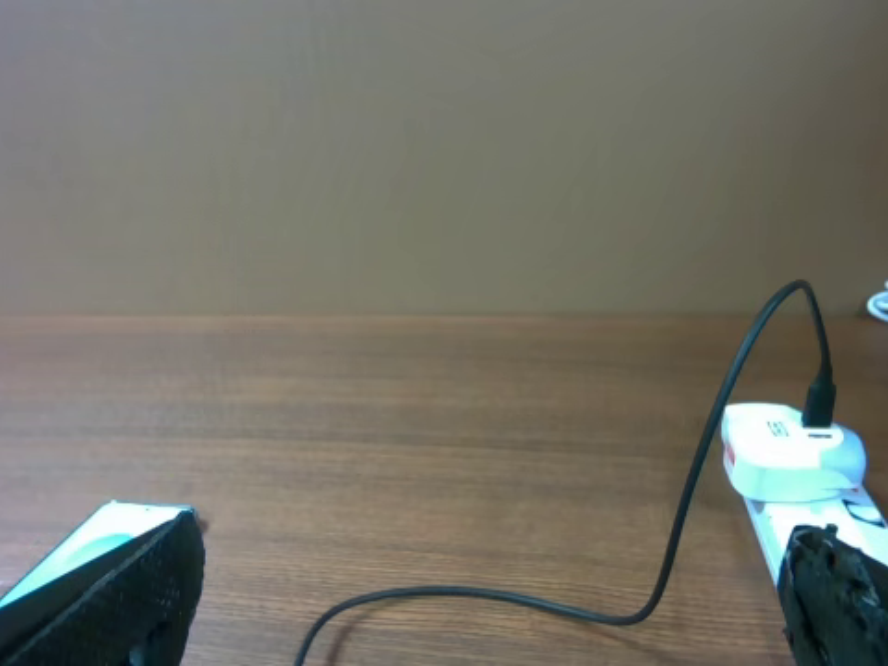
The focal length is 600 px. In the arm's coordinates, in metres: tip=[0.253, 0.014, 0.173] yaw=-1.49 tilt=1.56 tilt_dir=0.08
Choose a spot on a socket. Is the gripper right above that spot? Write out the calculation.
Socket: at (796, 454)
Where the gripper would land: below the image
Gap right in the image ≈ 0.158 m
Gap up in the image ≈ 0.195 m
Image right, in the arm's axes = (cos(yaw), sin(yaw)) = (cos(-1.49), sin(-1.49)) = (0.081, -0.997)
Image up, in the arm's axes = (-sin(yaw), cos(yaw)) = (0.997, 0.081)
Move = gap right * image right + gap up * image up = 0.158 * (0.081, -0.997) + 0.195 * (0.997, 0.081) = (0.207, -0.142) m
New position = tip + move = (0.253, 0.014) + (0.207, -0.142) = (0.460, -0.128) m
Distance to move = sqrt(0.207^2 + (-0.142)^2) = 0.251 m
Lined up (within 0.02 m)? 0.251 >= 0.02, so no
